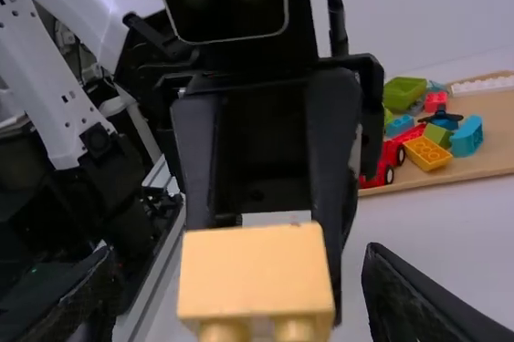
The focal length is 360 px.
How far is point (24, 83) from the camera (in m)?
0.350
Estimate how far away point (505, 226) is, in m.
0.365
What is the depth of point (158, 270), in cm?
46.1
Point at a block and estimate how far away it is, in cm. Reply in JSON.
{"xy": [255, 285], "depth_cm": 7.5}
